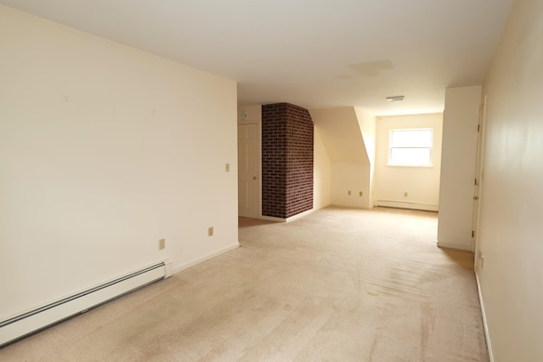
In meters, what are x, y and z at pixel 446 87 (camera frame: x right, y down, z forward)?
(2.41, -1.29, 3.94)

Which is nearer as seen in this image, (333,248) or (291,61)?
(291,61)

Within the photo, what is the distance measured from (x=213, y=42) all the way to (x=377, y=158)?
18.6 feet

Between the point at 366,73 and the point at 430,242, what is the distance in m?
2.72

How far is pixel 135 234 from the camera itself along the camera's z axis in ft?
9.51

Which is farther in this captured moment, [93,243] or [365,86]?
[365,86]

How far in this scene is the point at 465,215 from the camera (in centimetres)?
405

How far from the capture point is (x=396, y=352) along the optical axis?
1.97m

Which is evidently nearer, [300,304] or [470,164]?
[300,304]

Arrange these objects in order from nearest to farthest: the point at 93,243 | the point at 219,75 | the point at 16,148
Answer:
the point at 16,148 → the point at 93,243 → the point at 219,75

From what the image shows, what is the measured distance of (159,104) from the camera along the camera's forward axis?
3022 mm

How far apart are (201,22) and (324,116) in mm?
4295

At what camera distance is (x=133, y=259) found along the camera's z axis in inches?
114

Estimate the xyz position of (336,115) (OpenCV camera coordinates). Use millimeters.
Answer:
(1333, -1341, 5975)

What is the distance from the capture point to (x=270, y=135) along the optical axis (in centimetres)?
558

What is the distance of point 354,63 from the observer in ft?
9.88

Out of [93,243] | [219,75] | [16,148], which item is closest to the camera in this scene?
[16,148]

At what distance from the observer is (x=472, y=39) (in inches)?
93.1

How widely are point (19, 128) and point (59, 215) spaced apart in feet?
2.25

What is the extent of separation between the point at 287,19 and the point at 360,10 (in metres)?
0.50

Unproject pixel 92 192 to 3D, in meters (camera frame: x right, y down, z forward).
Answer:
(-1.51, 0.09, 2.54)

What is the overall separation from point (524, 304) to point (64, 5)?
304 cm

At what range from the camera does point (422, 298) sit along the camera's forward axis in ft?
8.87
